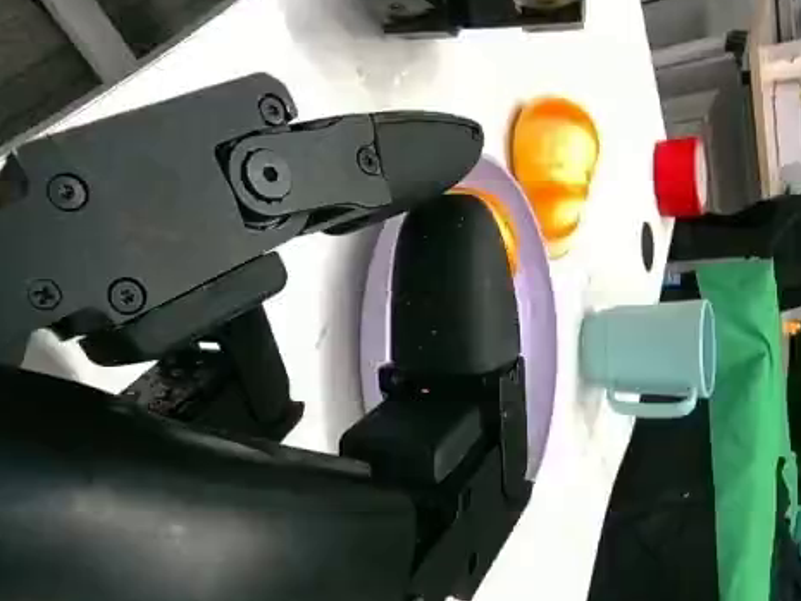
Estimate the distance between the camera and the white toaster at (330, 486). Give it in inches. not in the image
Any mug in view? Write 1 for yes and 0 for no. 1
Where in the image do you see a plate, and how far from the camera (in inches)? (543, 400), 16.0 inches
